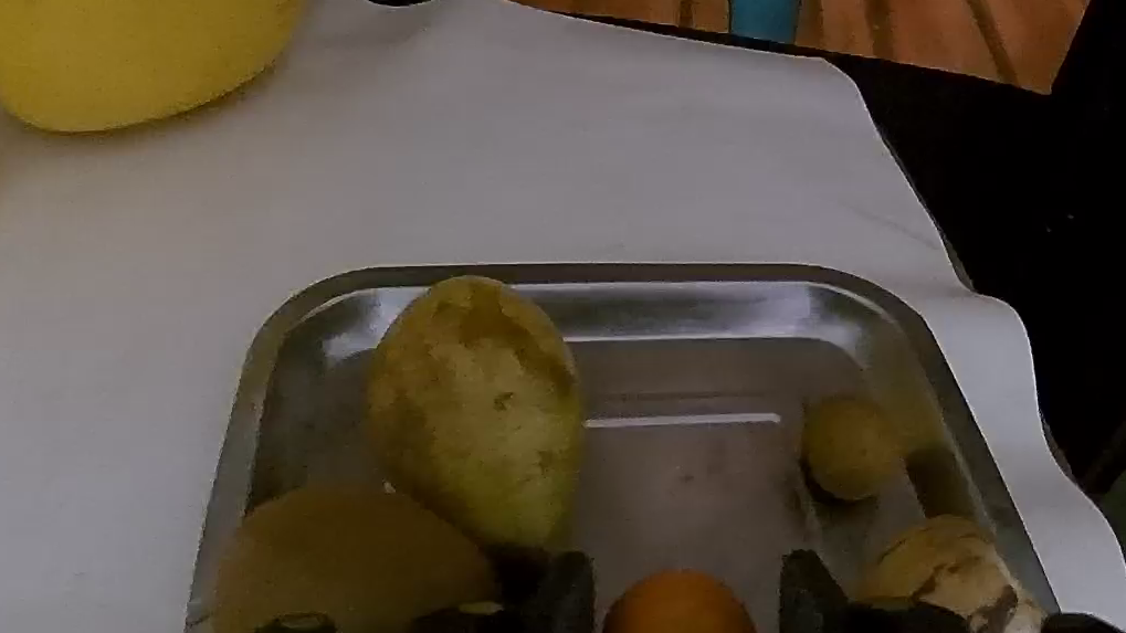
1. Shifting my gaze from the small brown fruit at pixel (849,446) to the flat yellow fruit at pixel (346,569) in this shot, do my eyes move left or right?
left
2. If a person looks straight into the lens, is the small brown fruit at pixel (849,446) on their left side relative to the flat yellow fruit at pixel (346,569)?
yes
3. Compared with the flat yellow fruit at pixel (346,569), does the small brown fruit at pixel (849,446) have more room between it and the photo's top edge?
no
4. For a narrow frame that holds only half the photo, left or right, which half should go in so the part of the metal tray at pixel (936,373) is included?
right
